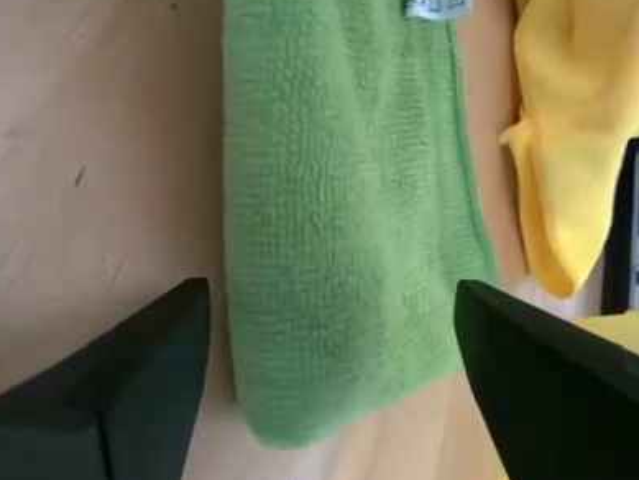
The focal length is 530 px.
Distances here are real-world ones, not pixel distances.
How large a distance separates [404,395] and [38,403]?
123 mm

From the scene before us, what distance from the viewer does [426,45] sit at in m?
0.182

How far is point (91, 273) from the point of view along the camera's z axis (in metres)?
0.088

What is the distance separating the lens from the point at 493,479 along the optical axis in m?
0.237

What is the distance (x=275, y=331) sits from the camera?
0.115 meters

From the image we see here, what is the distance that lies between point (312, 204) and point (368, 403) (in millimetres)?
57

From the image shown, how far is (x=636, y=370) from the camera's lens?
0.071 metres

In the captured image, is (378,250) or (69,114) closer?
(69,114)

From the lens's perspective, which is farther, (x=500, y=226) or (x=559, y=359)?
(x=500, y=226)

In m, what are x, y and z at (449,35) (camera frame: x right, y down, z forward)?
(0.047, -0.074, 0.194)

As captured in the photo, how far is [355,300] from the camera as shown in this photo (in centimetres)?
12.2

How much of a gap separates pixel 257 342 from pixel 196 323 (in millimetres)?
27

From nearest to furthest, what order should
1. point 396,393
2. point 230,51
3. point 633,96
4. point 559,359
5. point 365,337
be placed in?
point 559,359 < point 230,51 < point 365,337 < point 396,393 < point 633,96

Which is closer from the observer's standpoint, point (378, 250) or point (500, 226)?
point (378, 250)

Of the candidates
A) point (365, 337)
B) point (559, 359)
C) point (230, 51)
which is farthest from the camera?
point (365, 337)

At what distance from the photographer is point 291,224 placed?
111 millimetres

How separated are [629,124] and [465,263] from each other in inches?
4.75

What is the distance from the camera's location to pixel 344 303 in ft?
0.394

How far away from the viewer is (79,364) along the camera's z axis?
0.070 m

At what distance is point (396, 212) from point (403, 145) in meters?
0.022

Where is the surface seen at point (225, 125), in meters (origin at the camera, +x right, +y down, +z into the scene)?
(-0.020, -0.024, 0.108)

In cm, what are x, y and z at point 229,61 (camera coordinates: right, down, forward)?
(-1.8, -3.6, 10.4)
